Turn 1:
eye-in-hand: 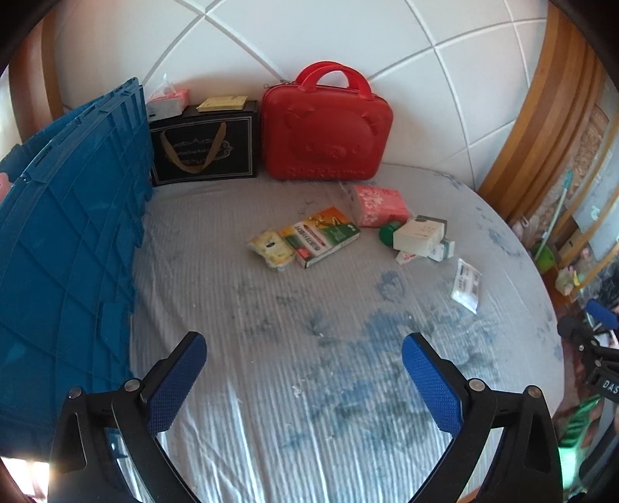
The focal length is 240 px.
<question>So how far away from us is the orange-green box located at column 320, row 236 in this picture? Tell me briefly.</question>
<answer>Maybe 17.6 in.</answer>
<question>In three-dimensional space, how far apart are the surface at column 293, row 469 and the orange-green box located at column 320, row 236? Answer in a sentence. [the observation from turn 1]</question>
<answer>I'd say 15.6 in.</answer>
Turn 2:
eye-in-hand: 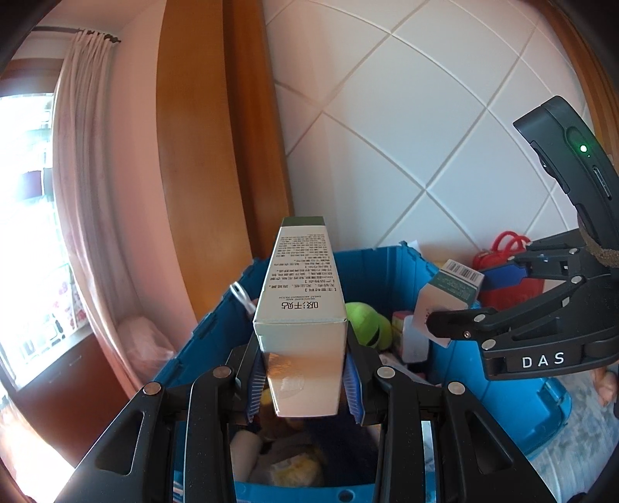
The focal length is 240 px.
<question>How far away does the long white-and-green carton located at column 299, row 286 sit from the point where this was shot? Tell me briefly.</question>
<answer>Around 4.1 in.</answer>
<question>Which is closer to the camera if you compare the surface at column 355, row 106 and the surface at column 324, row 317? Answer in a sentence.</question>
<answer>It's the surface at column 324, row 317.</answer>
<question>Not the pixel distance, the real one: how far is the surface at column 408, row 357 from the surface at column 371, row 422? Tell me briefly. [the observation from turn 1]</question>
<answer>Just about 10.2 in.</answer>
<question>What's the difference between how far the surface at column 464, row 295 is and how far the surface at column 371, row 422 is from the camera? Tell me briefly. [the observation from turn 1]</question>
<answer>5.1 in behind.</answer>
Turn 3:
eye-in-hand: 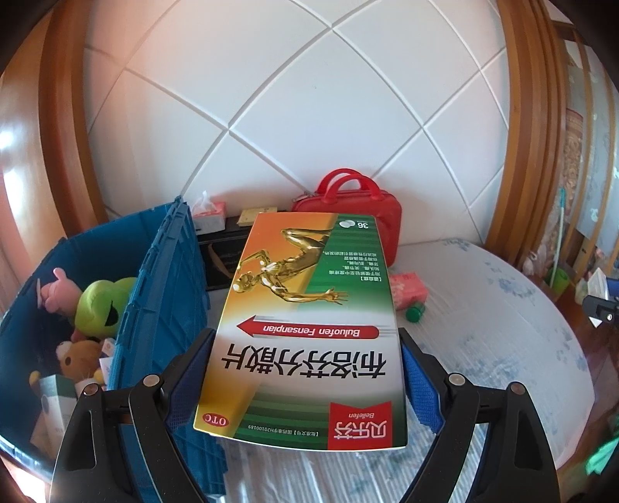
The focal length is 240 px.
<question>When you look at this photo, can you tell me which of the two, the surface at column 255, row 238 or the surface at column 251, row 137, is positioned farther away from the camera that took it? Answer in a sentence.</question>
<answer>I think the surface at column 251, row 137.</answer>
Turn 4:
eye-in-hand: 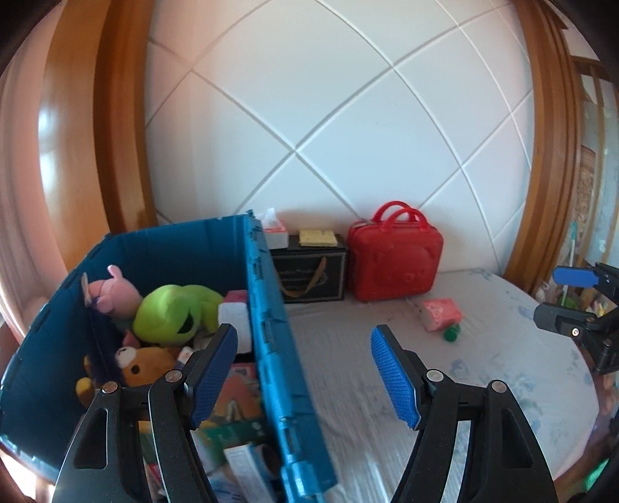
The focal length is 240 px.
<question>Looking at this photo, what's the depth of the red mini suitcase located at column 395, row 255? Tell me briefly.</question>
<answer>About 24.6 in.</answer>
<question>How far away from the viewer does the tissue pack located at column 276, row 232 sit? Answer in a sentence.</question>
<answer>I'd estimate 24.2 in.</answer>
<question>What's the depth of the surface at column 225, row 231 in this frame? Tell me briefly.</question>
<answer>Somewhere near 21.7 in.</answer>
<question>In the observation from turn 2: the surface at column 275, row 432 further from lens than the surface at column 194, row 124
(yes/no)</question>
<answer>no</answer>
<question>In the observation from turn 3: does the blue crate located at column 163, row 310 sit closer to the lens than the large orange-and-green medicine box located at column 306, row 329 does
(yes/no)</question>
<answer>no</answer>
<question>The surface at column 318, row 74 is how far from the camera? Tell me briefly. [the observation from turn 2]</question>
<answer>23.8 in from the camera.</answer>
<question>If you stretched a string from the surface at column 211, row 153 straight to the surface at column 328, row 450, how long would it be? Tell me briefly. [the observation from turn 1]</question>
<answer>Just about 23.9 in.</answer>
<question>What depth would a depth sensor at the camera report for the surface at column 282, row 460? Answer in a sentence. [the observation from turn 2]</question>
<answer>The camera is 9.0 in from the surface at column 282, row 460.</answer>
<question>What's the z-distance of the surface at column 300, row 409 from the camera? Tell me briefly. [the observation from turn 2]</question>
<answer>Approximately 4.4 in.</answer>
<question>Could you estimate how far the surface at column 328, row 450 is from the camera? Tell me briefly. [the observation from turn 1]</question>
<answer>Somewhere near 9.9 in.</answer>
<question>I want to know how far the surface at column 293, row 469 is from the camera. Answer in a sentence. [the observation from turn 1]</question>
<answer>The surface at column 293, row 469 sits about 9.1 in away.</answer>
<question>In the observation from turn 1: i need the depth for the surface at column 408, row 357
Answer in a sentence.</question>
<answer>The surface at column 408, row 357 sits about 4.1 in away.</answer>
